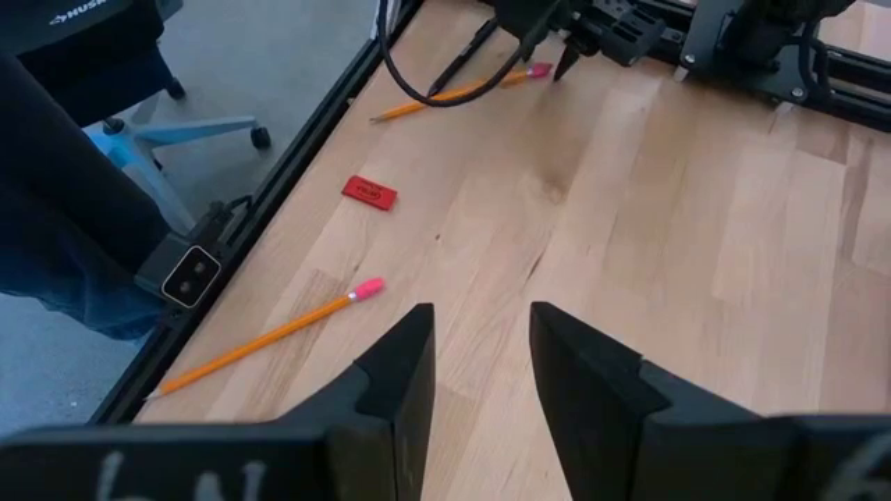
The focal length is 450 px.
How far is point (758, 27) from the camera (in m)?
0.427
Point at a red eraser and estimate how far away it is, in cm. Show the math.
Location: (372, 194)
Opposite edges: (347, 183), (393, 202)
Span in pixels = √((393 − 347)² + (202 − 183)²) = 50 px
Real span ≈ 4.8 cm
Depth = focal length × real span / span in pixels = 450 × 4.8 / 50 = 43.2 cm
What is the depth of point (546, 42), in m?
0.507
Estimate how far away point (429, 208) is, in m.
0.418
